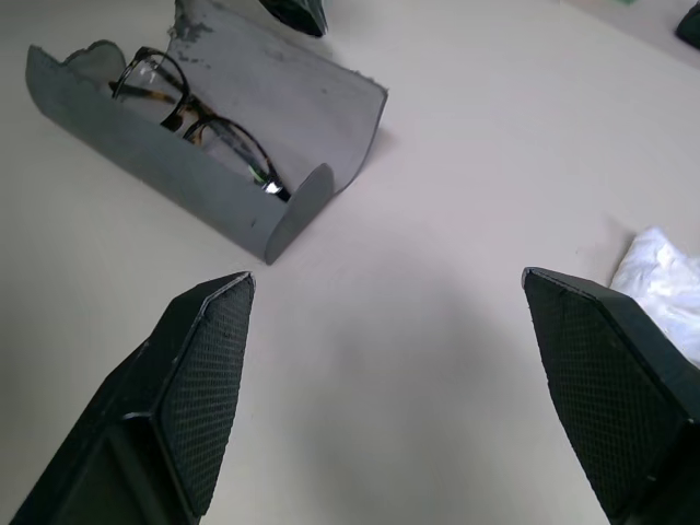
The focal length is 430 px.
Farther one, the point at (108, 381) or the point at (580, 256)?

point at (580, 256)

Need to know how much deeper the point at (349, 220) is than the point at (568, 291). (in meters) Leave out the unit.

0.155

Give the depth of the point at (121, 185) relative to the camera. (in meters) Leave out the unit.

0.229

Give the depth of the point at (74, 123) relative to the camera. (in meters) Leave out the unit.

0.224

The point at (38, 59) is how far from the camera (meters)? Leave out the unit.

0.221

